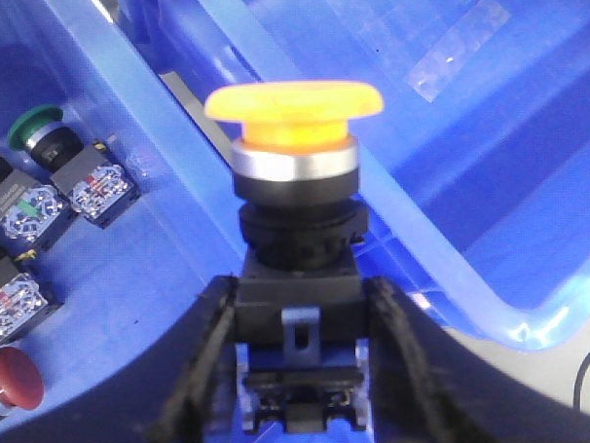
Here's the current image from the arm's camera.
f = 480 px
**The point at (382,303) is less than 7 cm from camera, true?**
Nope

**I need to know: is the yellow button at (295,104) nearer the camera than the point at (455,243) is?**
Yep

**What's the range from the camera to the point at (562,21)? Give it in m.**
Roughly 0.47 m

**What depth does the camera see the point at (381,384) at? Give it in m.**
Roughly 0.10 m

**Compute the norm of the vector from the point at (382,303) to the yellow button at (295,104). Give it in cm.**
Roughly 4 cm

